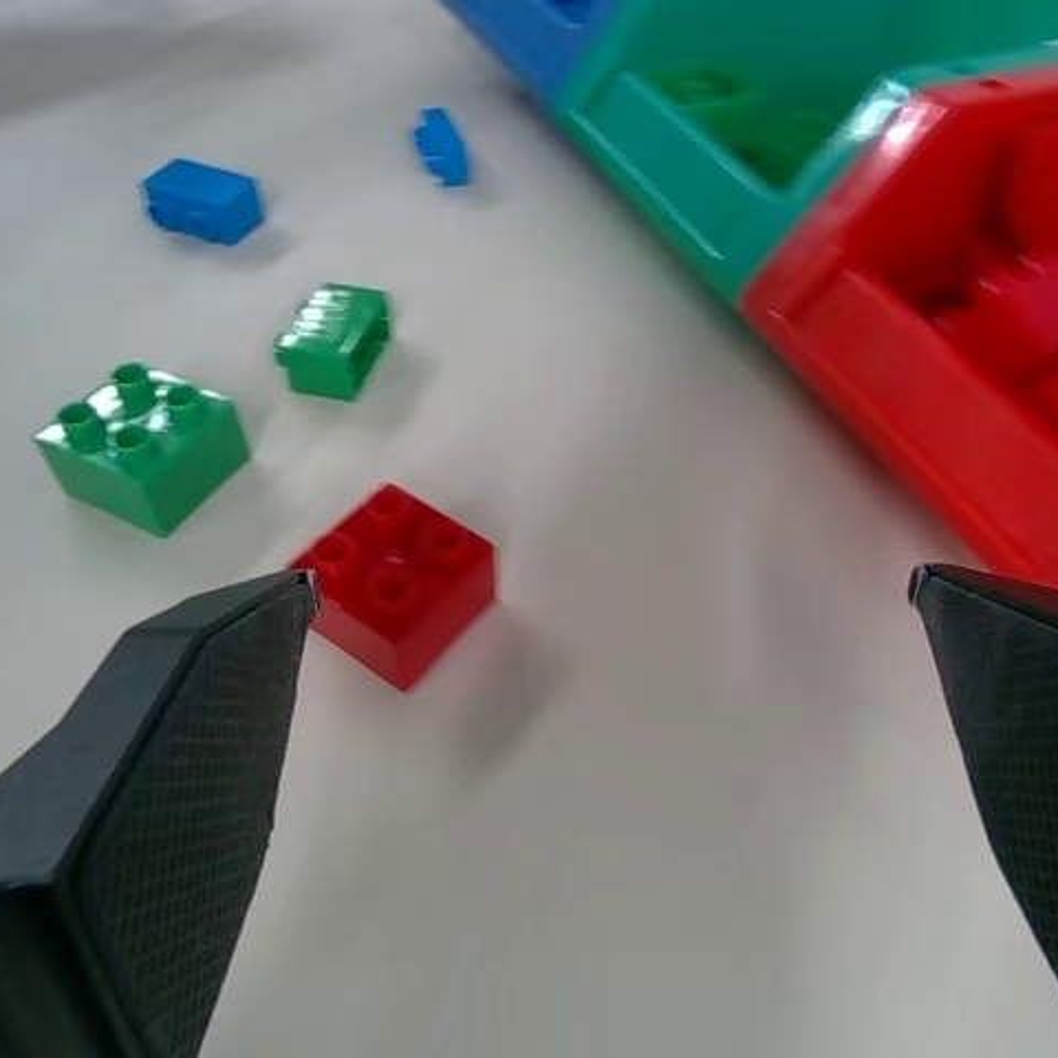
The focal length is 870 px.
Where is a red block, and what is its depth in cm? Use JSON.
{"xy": [397, 580], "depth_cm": 17.4}
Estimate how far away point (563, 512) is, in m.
0.212
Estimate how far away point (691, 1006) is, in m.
0.140
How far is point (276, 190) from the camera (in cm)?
30.1
